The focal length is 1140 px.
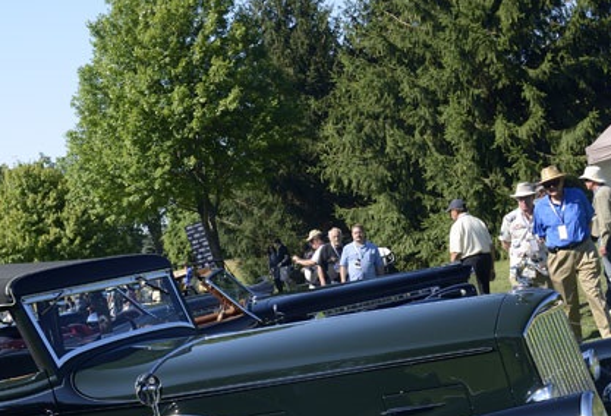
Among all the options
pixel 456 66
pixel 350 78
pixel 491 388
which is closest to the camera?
pixel 491 388

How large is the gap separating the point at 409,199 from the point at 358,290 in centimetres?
2738

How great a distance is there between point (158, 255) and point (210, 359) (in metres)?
1.69

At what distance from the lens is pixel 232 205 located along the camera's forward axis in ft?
155

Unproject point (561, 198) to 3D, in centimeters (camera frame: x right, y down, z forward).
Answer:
(253, -8, 1161)

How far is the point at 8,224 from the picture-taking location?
63262mm

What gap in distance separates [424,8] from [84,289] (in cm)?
3047

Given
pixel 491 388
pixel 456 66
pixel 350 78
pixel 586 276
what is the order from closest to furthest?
pixel 491 388, pixel 586 276, pixel 456 66, pixel 350 78

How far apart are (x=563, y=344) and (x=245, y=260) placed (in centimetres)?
4198

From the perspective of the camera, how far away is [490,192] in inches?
1334

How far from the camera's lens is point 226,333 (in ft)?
17.9

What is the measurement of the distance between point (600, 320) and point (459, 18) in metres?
23.5

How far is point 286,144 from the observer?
42.1 metres

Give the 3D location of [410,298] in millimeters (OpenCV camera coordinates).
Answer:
(825, 713, 9033)

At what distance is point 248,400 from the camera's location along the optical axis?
14.8ft

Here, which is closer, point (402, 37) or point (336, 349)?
point (336, 349)

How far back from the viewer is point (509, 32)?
33.8 meters

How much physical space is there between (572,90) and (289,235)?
14426 millimetres

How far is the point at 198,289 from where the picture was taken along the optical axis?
19.3 metres

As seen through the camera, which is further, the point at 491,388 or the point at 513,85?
the point at 513,85

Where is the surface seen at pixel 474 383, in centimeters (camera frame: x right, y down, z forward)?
(64, 67, 435)

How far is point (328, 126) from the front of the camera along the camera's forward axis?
40118mm

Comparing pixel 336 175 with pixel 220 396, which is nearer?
pixel 220 396
